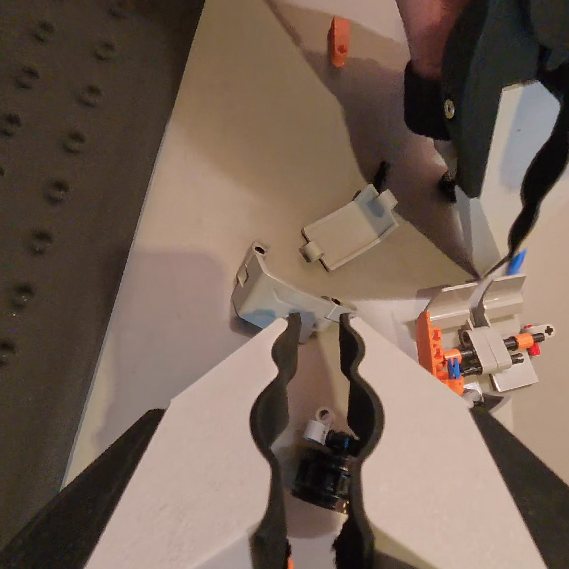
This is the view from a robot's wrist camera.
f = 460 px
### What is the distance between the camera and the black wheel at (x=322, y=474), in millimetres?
It's about 172 millimetres away.

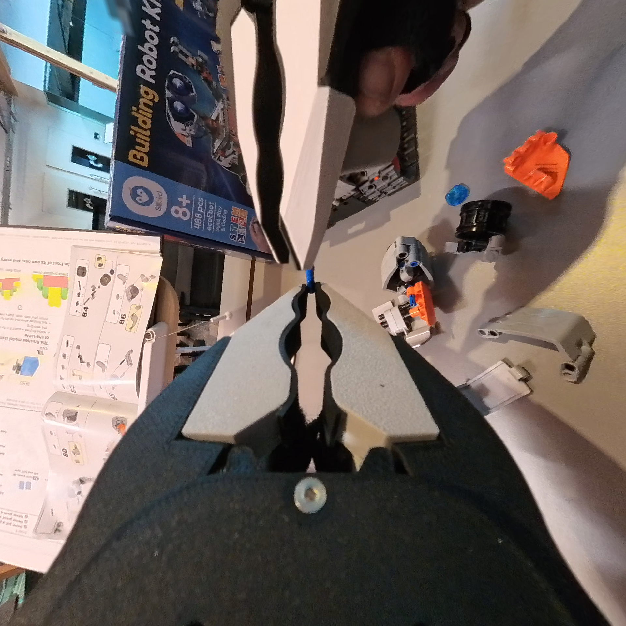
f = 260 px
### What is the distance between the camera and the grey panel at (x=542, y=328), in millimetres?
It's about 150 millimetres away.

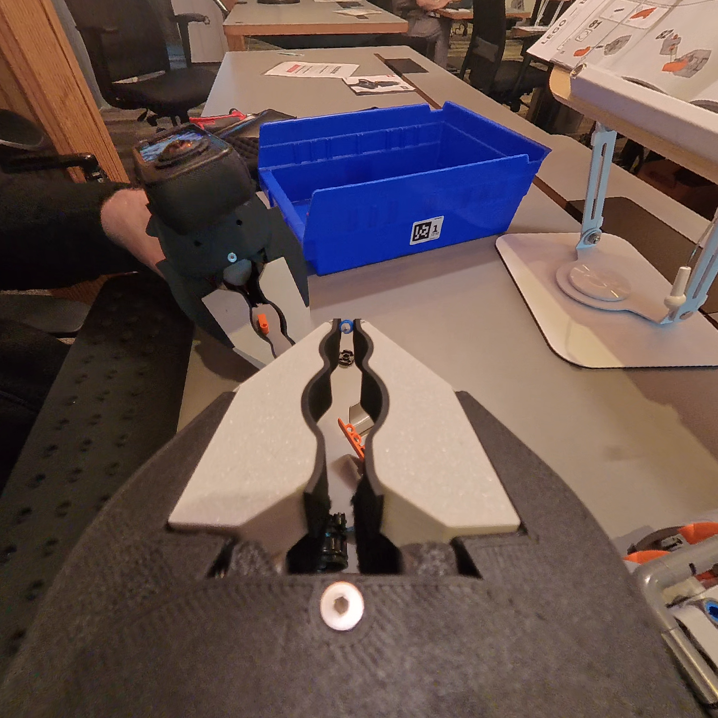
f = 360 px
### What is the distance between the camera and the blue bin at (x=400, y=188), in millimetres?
It's about 361 millimetres away.

